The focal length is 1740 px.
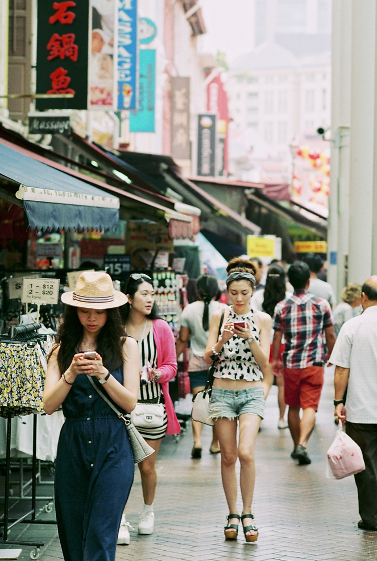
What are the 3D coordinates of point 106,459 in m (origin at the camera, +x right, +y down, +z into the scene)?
(-0.40, 0.87, 8.47)

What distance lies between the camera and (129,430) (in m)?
8.71

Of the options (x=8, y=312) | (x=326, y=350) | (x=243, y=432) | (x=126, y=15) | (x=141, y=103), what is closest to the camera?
(x=243, y=432)

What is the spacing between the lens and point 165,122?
61.3 metres

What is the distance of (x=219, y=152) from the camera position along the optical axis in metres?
63.3

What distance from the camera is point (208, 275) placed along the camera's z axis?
747 inches

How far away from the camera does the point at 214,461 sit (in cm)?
1861

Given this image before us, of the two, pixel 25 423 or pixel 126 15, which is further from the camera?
pixel 126 15

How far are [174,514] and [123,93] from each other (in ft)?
66.8

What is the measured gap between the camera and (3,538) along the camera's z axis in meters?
12.0

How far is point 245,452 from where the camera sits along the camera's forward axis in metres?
12.4

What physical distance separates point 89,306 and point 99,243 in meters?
20.4

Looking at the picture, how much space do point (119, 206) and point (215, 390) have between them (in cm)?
679

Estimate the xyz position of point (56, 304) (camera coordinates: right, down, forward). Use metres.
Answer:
(-1.14, 0.20, 15.00)

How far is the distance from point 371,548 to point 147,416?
6.21 feet

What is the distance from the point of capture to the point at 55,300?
13523 mm

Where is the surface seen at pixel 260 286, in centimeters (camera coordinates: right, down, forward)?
(123, 10, 2953)

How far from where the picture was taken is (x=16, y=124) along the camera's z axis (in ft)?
87.2

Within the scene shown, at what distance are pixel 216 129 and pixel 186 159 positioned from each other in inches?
101

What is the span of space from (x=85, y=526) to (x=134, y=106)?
2590 cm

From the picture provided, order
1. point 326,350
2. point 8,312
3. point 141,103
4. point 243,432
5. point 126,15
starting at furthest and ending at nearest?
point 141,103 → point 126,15 → point 326,350 → point 8,312 → point 243,432

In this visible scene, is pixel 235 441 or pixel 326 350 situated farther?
pixel 326 350

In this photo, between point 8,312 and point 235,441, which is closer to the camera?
point 235,441
